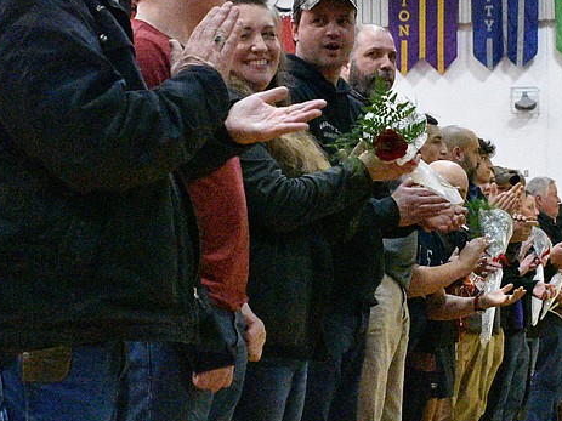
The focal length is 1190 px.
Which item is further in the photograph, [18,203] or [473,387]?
[473,387]

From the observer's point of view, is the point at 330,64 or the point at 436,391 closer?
the point at 330,64

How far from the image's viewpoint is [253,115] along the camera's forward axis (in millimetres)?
2133

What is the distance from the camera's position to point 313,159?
316cm

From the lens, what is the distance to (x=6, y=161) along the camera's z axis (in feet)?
5.86

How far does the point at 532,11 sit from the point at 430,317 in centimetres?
1468

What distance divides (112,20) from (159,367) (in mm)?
666

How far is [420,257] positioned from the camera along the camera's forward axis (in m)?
4.39

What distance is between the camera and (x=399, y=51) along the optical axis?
19153 millimetres

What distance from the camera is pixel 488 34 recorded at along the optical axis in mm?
18320

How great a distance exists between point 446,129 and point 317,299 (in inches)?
79.3

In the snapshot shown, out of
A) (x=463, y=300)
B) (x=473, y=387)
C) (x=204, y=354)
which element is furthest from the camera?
(x=473, y=387)

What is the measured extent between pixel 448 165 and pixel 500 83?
14667 mm

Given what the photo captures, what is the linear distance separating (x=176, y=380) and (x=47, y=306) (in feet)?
1.86

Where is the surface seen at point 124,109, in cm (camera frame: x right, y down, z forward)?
(-22, -14, 174)

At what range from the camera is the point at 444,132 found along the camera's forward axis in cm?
470

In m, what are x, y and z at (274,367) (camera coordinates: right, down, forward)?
(-0.01, 0.37, 2.83)

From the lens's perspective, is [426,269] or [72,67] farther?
[426,269]

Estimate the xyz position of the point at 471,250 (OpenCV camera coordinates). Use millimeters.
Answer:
(659, 139, 4070)

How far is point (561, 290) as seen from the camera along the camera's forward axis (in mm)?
6737

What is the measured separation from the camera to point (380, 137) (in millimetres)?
2888

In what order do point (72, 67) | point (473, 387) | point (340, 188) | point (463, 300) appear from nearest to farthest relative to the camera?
point (72, 67), point (340, 188), point (463, 300), point (473, 387)

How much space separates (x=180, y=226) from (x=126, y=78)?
26 cm
